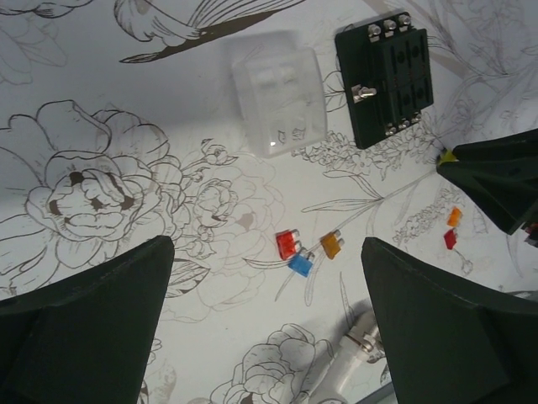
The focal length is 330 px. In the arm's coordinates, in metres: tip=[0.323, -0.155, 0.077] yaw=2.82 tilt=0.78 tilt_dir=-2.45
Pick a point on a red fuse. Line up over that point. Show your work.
Red fuse: at (288, 243)
Going straight down, the gripper lands at: (207, 207)
Offset right in the picture ≈ 0.060 m
Offset up in the picture ≈ -0.034 m
Picture right, in the arm's axes = (cos(yaw), sin(yaw)) = (cos(2.82), sin(2.82)) = (-0.949, 0.316)
Picture up, in the arm's axes = (-sin(yaw), cos(yaw)) = (-0.316, -0.949)
Move = offset right × picture right + offset up × picture up = 0.060 × (-0.949, 0.316) + (-0.034) × (-0.316, -0.949) = (-0.046, 0.051) m
New position = tip + move = (0.323, -0.155) + (-0.046, 0.051) = (0.277, -0.104) m
Length of the move = √((-0.046)² + 0.051²) = 0.069 m
Lined up already (within 0.02 m)? 0.069 ≥ 0.02, so no
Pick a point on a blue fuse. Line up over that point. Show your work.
Blue fuse: at (301, 263)
Going straight down, the gripper lands at: (207, 207)
Offset right in the picture ≈ 0.072 m
Offset up in the picture ≈ -0.052 m
Picture right, in the arm's axes = (cos(yaw), sin(yaw)) = (cos(2.82), sin(2.82)) = (-0.949, 0.316)
Picture up, in the arm's axes = (-sin(yaw), cos(yaw)) = (-0.316, -0.949)
Move = offset right × picture right + offset up × picture up = 0.072 × (-0.949, 0.316) + (-0.052) × (-0.316, -0.949) = (-0.052, 0.072) m
New position = tip + move = (0.323, -0.155) + (-0.052, 0.072) = (0.271, -0.083) m
Length of the move = √((-0.052)² + 0.072²) = 0.089 m
Lined up already (within 0.02 m)? 0.089 ≥ 0.02, so no
